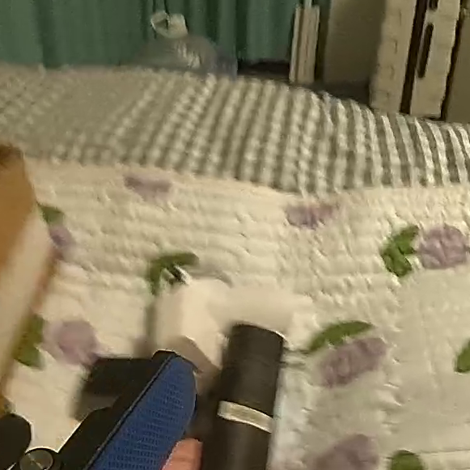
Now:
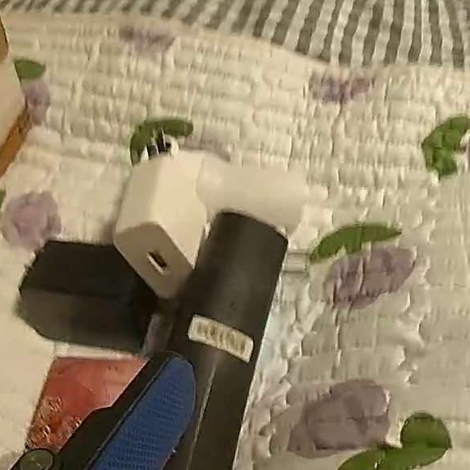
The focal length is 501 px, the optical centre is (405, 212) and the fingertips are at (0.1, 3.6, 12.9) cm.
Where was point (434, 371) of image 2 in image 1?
[407, 422]
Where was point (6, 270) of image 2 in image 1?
[58, 382]
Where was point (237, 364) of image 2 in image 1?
[258, 433]
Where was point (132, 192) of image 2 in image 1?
[161, 315]
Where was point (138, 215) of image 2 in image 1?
[170, 333]
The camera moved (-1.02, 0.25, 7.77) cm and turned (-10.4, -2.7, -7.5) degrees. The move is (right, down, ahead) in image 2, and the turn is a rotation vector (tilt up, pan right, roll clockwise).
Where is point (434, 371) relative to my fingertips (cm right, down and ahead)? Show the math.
In image 1: (407, 422)
Lens distortion: too large to triangulate
Depth by eye ≈ 19.9 cm
Right of the camera ≈ 1.2 cm
Down from the camera ≈ 6.6 cm
Offset = (right, down, depth) - fingertips = (1.2, 6.6, 19.9) - (0.1, 3.6, 12.9) = (1.1, 3.0, 7.0) cm
Would the fingertips close on that exact spot? no
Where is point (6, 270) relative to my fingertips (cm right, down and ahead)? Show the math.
In image 1: (58, 382)
Lens distortion: too large to triangulate
Depth by eye ≈ 21.4 cm
Right of the camera ≈ -22.5 cm
Down from the camera ≈ 3.3 cm
Offset = (right, down, depth) - fingertips = (-22.5, 3.3, 21.4) - (0.1, 3.6, 12.9) = (-22.6, -0.3, 8.5) cm
Would the fingertips close on that exact spot? no
